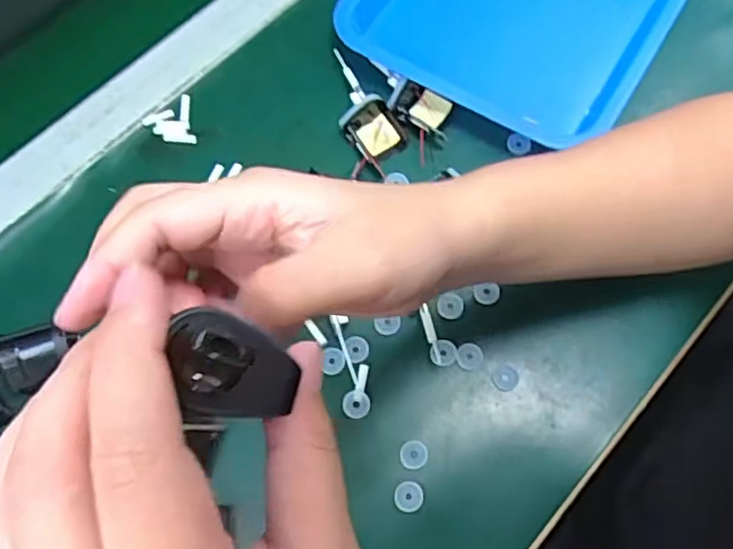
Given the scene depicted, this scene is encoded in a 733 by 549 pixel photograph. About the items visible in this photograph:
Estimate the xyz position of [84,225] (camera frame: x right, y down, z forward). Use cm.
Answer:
(-19.6, -3.4, 45.9)

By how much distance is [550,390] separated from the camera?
1.338ft

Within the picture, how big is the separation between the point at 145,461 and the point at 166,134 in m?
0.389

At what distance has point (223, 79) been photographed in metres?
0.499

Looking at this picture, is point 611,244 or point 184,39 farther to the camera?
point 184,39

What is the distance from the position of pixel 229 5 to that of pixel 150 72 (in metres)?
0.087

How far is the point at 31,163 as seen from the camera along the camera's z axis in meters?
0.477

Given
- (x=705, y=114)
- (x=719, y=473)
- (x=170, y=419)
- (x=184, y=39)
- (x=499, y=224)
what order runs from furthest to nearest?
(x=184, y=39) → (x=705, y=114) → (x=719, y=473) → (x=499, y=224) → (x=170, y=419)

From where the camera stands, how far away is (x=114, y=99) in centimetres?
49.1

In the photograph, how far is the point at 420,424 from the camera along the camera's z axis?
408 millimetres

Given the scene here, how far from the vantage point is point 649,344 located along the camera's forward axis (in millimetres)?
408

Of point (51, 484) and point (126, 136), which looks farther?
point (126, 136)

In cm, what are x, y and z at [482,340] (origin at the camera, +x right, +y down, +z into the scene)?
(7.7, 4.3, 41.6)

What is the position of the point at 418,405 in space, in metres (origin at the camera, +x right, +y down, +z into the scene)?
(0.033, 0.084, 0.409)

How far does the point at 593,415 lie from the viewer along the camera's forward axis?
0.407m

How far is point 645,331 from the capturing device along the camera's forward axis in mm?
411

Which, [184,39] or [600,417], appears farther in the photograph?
[184,39]

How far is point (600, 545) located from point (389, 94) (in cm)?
33.9

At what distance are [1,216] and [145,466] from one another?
399mm

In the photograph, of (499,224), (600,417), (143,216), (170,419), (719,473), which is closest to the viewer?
(170,419)

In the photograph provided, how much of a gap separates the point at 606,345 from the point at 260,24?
0.362 metres

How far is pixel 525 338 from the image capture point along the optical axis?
1.366 feet

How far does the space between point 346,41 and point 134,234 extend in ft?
0.987
